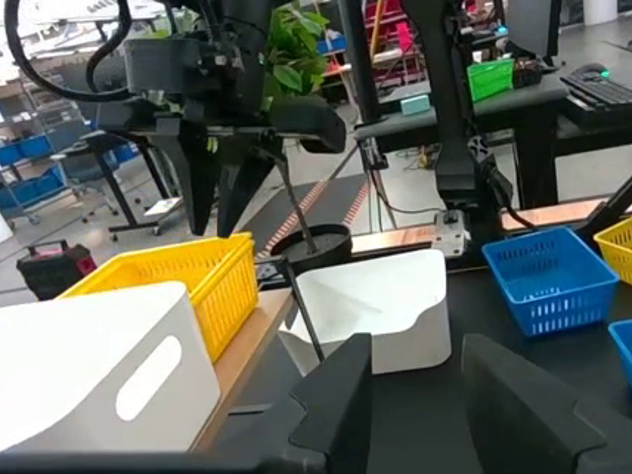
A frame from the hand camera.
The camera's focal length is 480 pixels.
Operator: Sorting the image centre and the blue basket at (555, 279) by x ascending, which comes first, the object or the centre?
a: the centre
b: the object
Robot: a: the centre
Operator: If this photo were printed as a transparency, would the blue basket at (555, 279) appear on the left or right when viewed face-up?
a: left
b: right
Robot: b: right
